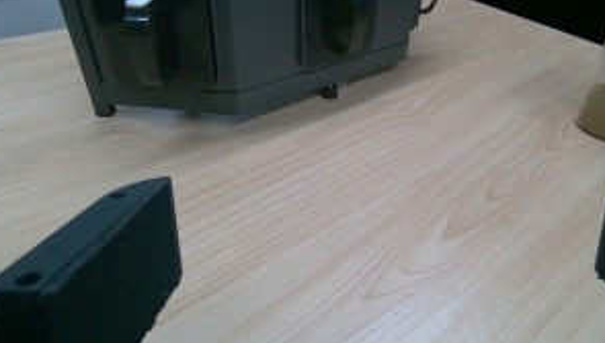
Not the pixel distance, the real one: how far is the spot at (480, 83) from the spot at (347, 23)? About 189 mm.
is the spot at (493, 52) more distant from the lens than the spot at (474, 220) Yes.
The spot at (122, 257) and the spot at (347, 23): how much farther off is the second one? About 273 mm.
Work out which of the spot at (382, 313) and the spot at (132, 118) is closer to the camera. The spot at (382, 313).
